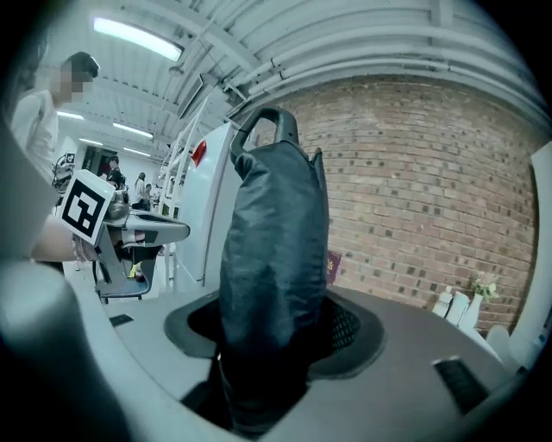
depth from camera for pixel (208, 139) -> 69.1 centimeters
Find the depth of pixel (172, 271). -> 97.0 centimeters
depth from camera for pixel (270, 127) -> 127.2 centimeters
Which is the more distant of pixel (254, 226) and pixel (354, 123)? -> pixel (354, 123)
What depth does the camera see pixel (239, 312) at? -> 6.3 centimeters
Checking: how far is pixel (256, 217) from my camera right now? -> 7.2 centimeters
